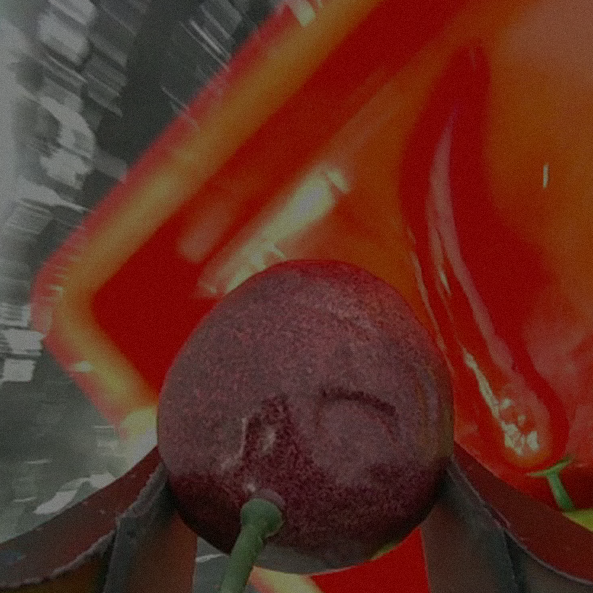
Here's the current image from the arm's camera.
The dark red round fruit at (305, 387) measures 5.2 centimeters across.
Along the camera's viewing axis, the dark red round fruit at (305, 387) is 10.1 centimeters out.
